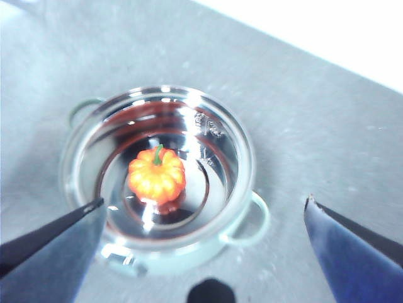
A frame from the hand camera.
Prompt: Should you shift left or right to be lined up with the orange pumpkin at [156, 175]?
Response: It's left for the orange pumpkin at [156, 175].

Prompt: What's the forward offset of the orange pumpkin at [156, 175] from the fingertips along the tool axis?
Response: 22.0 centimetres from the fingertips.

